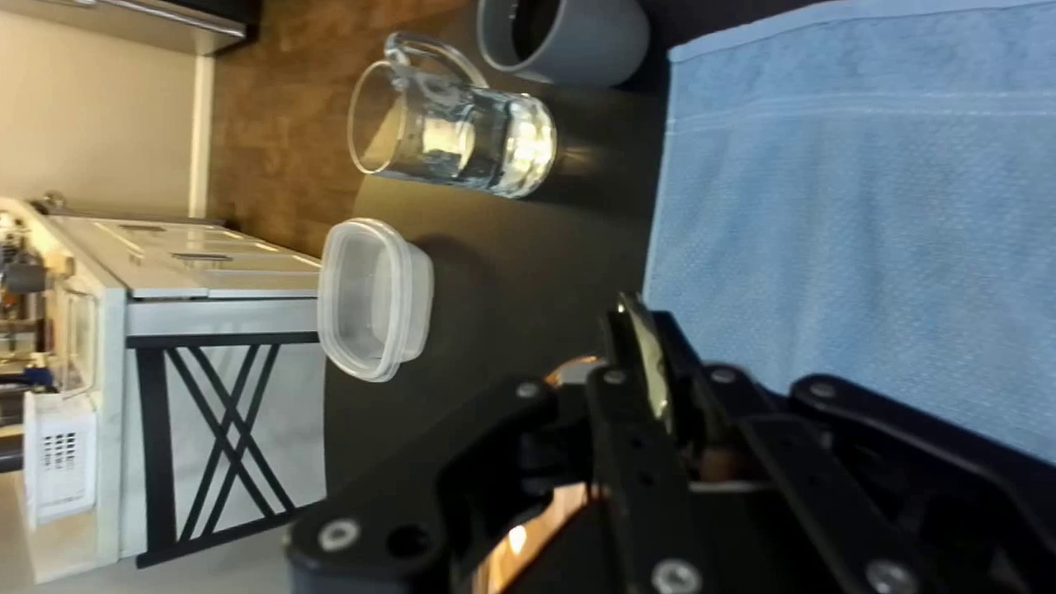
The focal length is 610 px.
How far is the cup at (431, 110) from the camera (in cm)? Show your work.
Actual size ≈ 17.2 cm
Edges: (352, 97), (554, 131)
Size in the image = √((554 - 352)² + (131 - 97)²) = 205 px
Distance from the camera = focal length × actual size / size in the image = 610 × 17.2 / 205 = 51.2 cm
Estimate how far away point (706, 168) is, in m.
0.420
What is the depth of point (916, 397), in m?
0.332
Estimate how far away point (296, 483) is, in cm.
161.7
